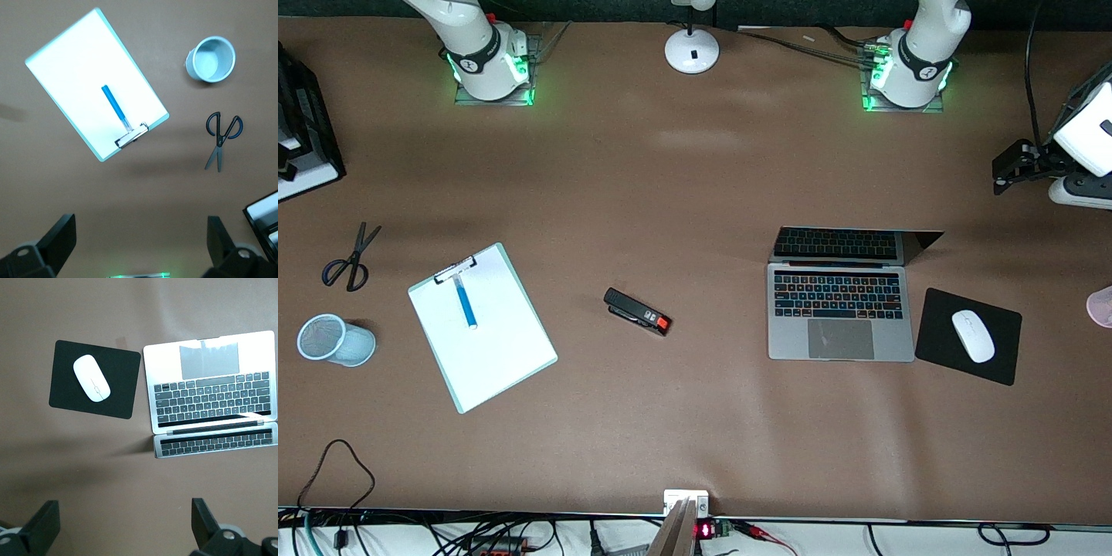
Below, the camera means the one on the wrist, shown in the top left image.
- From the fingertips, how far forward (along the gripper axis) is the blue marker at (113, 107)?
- 0.407 m.
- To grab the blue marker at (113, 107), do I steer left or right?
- Left.
